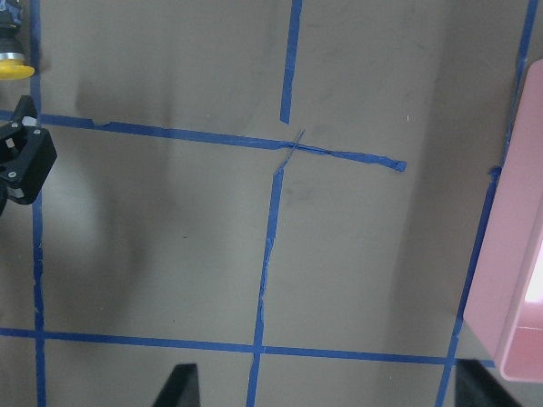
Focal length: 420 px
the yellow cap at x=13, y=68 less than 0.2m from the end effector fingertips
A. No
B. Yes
A
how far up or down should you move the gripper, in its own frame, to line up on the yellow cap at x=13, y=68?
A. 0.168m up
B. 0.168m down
A
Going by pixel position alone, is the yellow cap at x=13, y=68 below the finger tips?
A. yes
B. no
B
